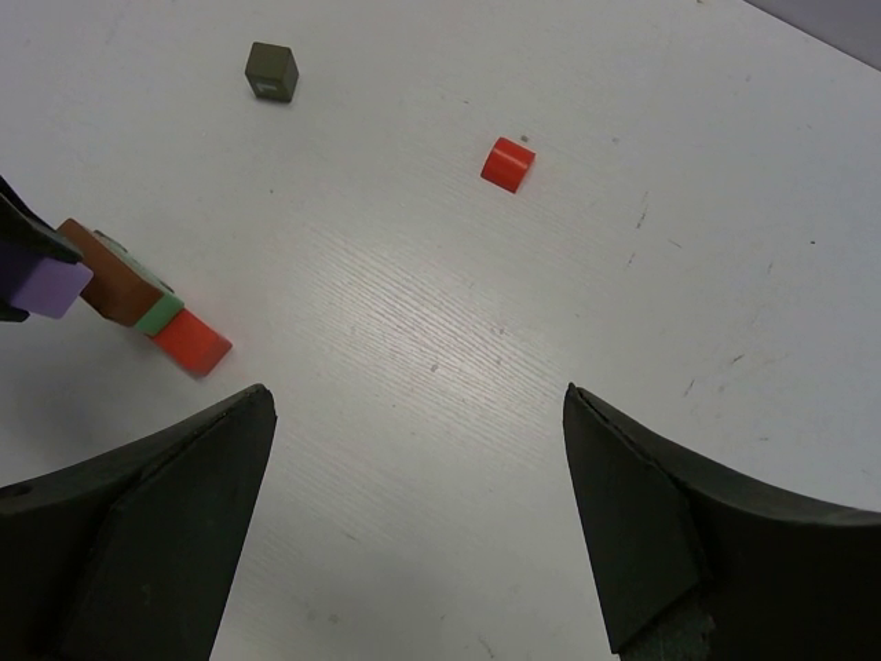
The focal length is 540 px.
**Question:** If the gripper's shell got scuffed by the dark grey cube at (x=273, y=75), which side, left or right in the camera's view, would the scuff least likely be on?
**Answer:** right

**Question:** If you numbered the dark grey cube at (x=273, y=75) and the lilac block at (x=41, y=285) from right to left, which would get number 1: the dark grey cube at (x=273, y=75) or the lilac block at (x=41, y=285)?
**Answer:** the dark grey cube

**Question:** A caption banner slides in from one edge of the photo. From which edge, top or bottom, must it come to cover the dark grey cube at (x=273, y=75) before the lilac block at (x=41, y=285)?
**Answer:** top

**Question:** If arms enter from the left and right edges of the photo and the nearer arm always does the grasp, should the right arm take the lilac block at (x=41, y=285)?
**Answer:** no

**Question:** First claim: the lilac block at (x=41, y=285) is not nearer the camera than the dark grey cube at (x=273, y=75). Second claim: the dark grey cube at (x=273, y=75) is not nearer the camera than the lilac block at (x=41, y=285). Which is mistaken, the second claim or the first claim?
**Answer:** the first claim

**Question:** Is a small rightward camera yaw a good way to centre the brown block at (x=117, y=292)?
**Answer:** no

